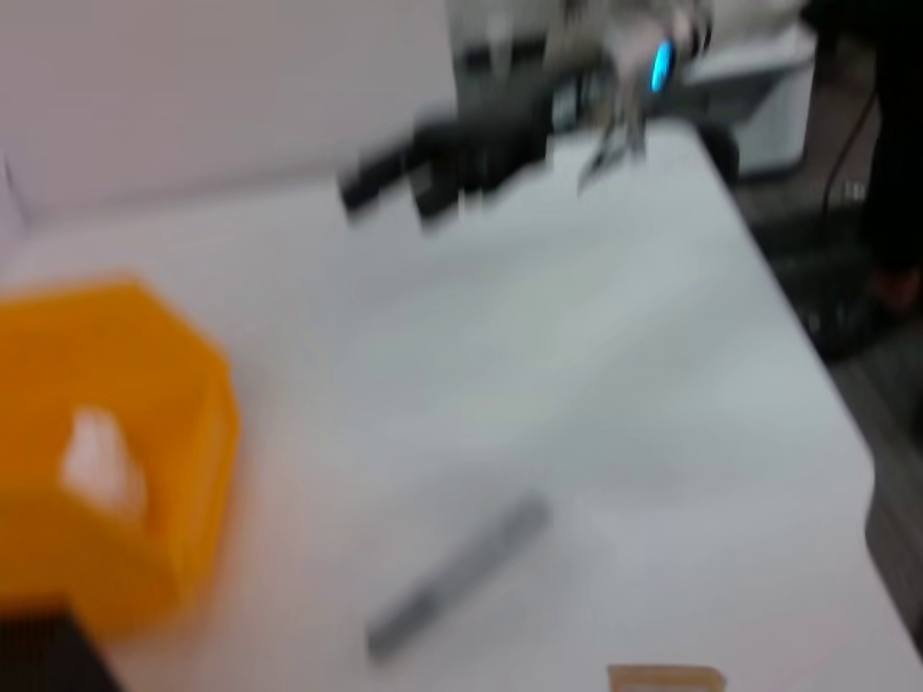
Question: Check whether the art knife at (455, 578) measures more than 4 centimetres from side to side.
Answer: No

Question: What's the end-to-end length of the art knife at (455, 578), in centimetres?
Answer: About 11.6 centimetres

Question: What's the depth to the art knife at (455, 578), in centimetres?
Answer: About 43.6 centimetres

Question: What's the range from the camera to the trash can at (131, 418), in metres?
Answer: About 0.509 metres

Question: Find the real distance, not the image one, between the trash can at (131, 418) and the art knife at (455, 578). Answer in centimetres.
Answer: About 21.3 centimetres

